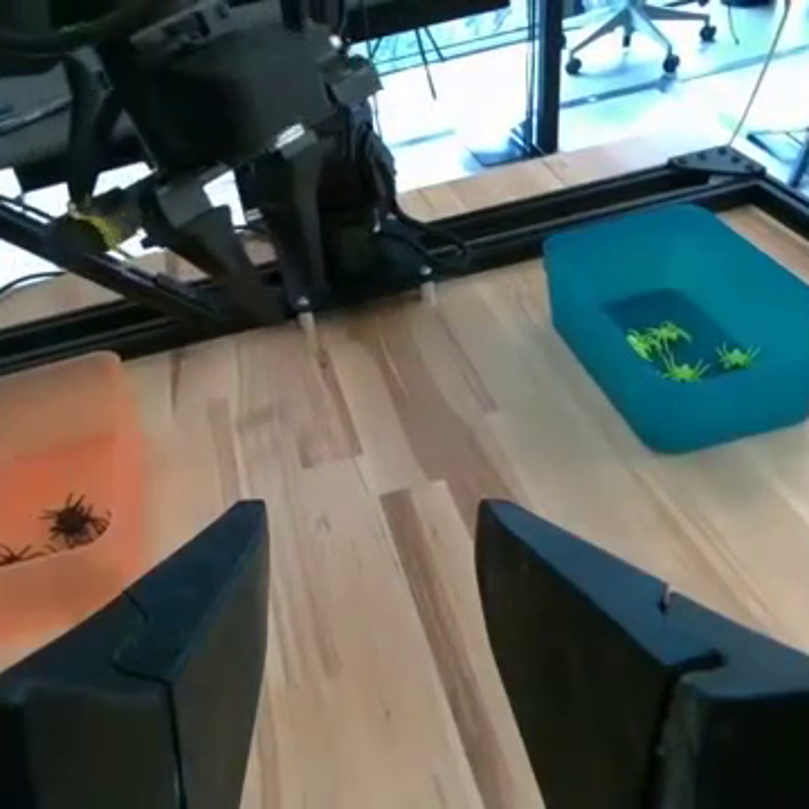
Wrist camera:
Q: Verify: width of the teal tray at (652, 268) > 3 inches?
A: yes
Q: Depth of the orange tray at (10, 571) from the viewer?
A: around 15.4 inches
